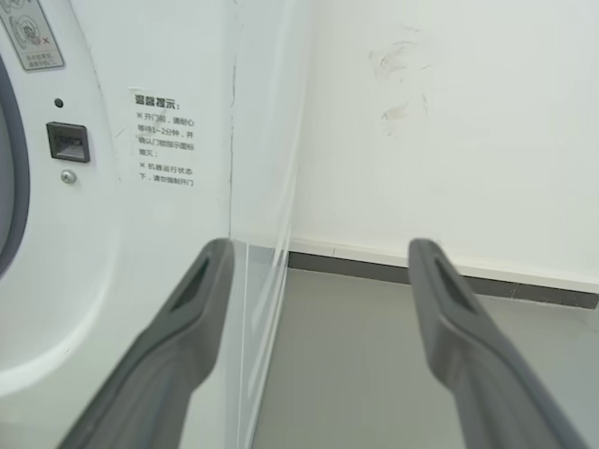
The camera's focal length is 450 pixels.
Which of the point at (x=102, y=123) and the white wall at pixel (x=508, y=87) is at the front, depth-wise?
=> point at (x=102, y=123)
I wonder if the point at (x=472, y=205) is further away from the camera than the point at (x=118, y=444).
=> yep
Give the depth of the point at (x=112, y=165) relative to the camera. Measure in metres. Number only.
=> 0.251
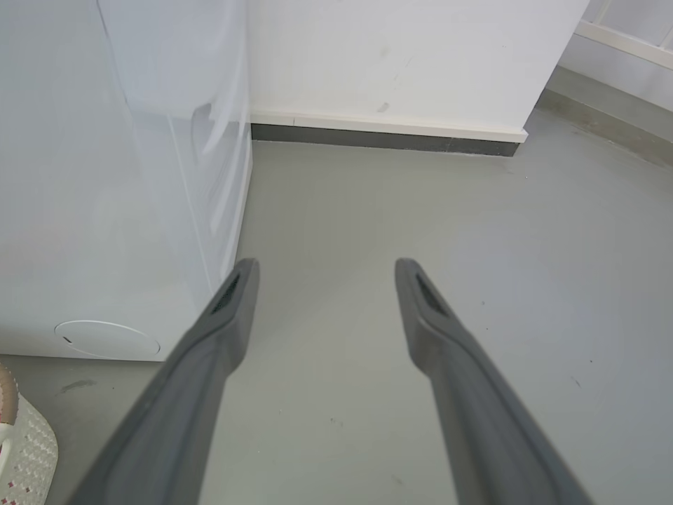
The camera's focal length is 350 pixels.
Which of the point at (x=617, y=78) and the wall at pixel (x=400, y=56) is at the front, depth-wise?
=> wall at pixel (x=400, y=56)
I wonder if the point at (x=192, y=369) is further away from the camera than the point at (x=632, y=291).
=> nope
Give the depth of the point at (x=109, y=332) relative to the camera. Measure in metres. Number only.
=> 0.382
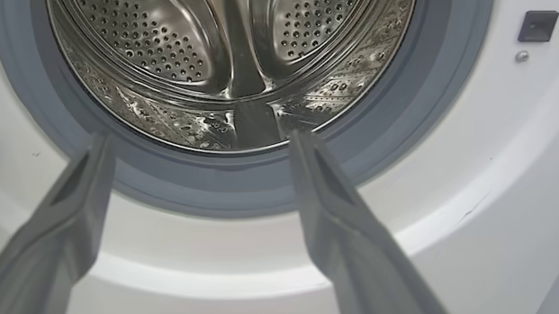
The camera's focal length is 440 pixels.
I wonder if the point at (x=430, y=104) is further away from the camera than the point at (x=203, y=83).
=> nope
Give the depth of the point at (x=374, y=120) relative to the camera. Measure in metres. Number only.
=> 0.399
